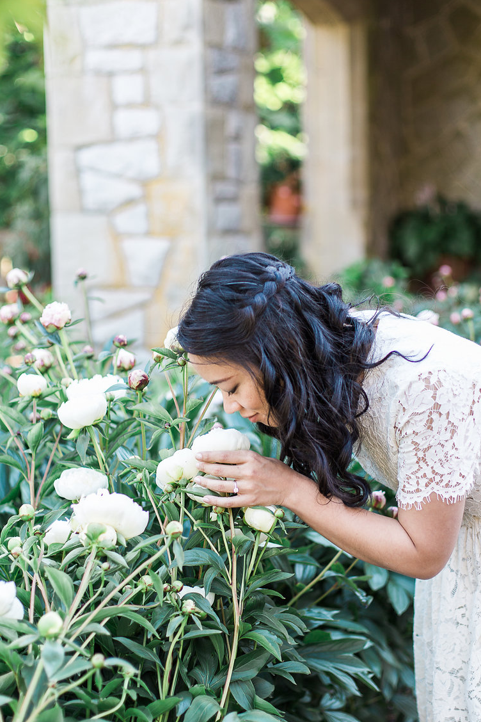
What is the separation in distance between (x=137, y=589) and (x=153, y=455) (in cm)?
68

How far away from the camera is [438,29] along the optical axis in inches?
282

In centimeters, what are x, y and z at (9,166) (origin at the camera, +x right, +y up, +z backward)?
(-187, 158, -736)

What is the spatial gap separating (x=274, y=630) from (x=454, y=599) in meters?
0.39

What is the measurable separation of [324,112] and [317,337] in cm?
561

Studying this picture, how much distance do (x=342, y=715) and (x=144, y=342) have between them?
2530mm

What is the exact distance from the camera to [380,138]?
6971 millimetres

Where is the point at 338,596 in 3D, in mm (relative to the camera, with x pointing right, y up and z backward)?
(236, -567, -2158)

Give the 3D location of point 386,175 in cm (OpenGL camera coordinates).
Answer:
(115, 146, -713)

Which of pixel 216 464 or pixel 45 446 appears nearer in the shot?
pixel 216 464

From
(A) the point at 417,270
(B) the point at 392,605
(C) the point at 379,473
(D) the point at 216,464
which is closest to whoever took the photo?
(D) the point at 216,464

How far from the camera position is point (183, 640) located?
143 centimetres

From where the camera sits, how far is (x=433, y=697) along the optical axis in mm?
1695

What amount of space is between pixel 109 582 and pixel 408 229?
601 cm

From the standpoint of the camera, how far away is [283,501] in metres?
1.39

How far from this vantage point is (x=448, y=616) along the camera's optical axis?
1676 millimetres

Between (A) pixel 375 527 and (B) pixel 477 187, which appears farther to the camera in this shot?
(B) pixel 477 187

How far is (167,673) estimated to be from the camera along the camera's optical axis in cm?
131

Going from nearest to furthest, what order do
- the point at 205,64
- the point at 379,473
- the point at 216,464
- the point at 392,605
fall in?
the point at 216,464 → the point at 379,473 → the point at 392,605 → the point at 205,64

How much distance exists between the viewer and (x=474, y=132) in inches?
282

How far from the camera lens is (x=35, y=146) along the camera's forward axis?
23.5ft

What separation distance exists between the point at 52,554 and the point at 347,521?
1.65 feet

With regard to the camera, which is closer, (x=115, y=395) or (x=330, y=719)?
(x=115, y=395)
